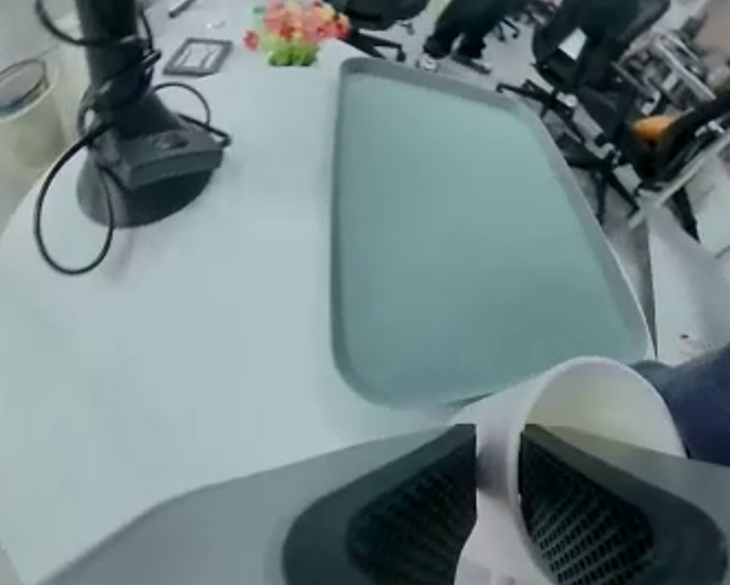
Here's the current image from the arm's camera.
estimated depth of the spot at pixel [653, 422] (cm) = 10
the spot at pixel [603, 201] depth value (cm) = 124
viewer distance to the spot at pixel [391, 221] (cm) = 23
